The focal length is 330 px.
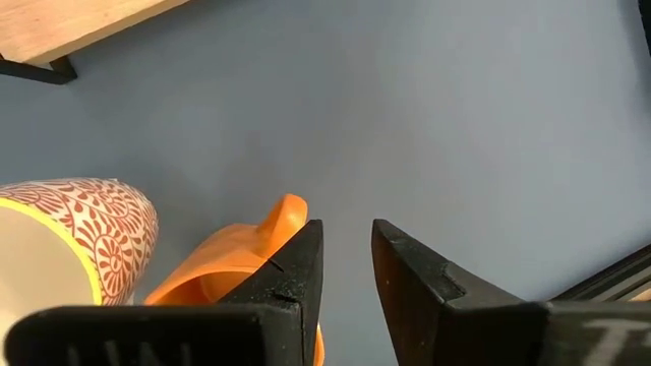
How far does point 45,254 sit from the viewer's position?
0.445ft

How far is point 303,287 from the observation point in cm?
6.3

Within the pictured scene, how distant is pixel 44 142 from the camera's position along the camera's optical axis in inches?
8.30

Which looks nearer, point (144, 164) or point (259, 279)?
point (259, 279)

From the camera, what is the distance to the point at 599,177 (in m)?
0.284

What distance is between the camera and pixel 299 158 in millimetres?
238

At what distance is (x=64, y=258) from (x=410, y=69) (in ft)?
0.757

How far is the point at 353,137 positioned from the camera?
24.2cm

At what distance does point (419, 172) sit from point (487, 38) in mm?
113

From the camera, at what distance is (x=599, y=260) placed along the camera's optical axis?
0.978 feet

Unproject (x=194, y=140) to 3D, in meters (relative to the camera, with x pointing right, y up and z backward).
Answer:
(-0.088, 0.030, -0.225)

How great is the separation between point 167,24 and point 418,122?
0.608 feet

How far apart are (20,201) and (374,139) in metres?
0.199

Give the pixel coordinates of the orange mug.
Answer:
(229,269)

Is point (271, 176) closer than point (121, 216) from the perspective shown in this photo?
No

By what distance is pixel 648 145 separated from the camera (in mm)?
287

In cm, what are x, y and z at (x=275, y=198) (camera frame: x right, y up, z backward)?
(-3.5, -1.1, -24.3)

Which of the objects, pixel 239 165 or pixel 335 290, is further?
pixel 335 290
